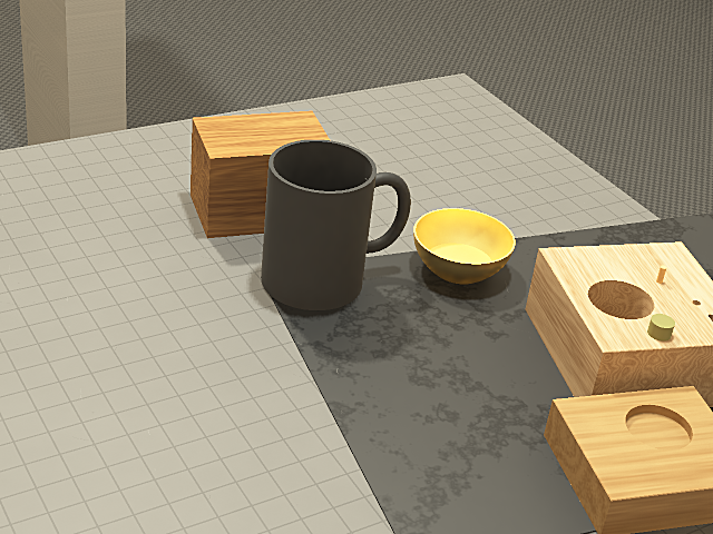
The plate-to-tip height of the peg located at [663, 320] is 1.1 cm.
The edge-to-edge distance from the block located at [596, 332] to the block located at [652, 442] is 1.1 cm.
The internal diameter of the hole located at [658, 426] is 4.4 cm.
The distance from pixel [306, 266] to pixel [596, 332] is 21.3 cm.
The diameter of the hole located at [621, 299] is 4.7 cm.
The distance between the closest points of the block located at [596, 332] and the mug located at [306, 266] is 10.3 cm.
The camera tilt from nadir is 56 degrees.
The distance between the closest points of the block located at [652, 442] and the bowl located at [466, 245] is 15.7 cm.
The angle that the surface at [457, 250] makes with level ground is 0 degrees.
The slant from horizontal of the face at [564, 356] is 90 degrees.
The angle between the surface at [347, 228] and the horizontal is 90 degrees.
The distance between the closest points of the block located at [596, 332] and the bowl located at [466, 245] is 2.8 cm.
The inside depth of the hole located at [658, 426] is 0.7 cm.
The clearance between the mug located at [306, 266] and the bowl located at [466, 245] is 1.1 cm.
